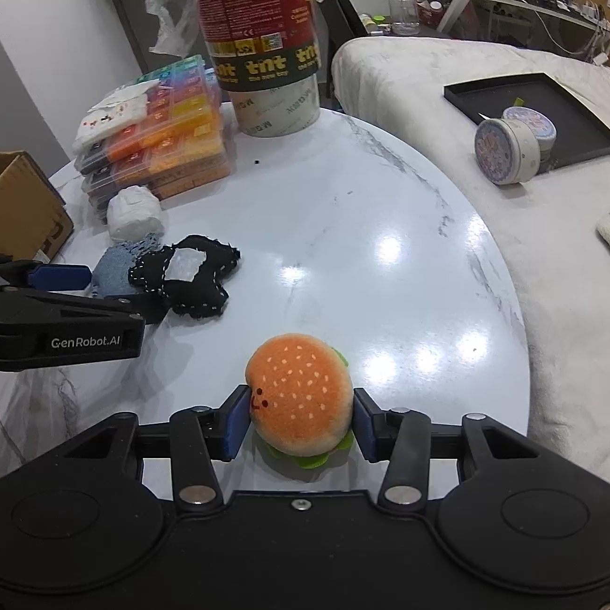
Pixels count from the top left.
**How wide does the burger plush measure (mm)? Format: JSON**
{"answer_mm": 39}

**Work out whether the burger plush or the table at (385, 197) is the more distant one. Format: JSON**
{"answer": "table"}

